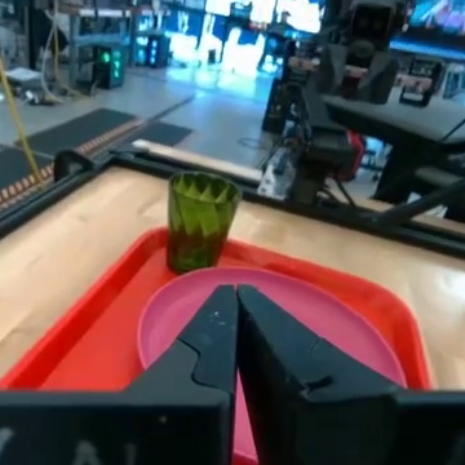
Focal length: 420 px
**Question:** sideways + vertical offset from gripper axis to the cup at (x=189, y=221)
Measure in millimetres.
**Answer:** left: 21 millimetres; down: 94 millimetres

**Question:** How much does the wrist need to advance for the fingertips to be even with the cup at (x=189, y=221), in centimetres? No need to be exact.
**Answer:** 37 centimetres

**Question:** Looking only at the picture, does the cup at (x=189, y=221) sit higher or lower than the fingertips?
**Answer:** higher

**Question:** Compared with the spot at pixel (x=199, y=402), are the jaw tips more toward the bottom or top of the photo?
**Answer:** top

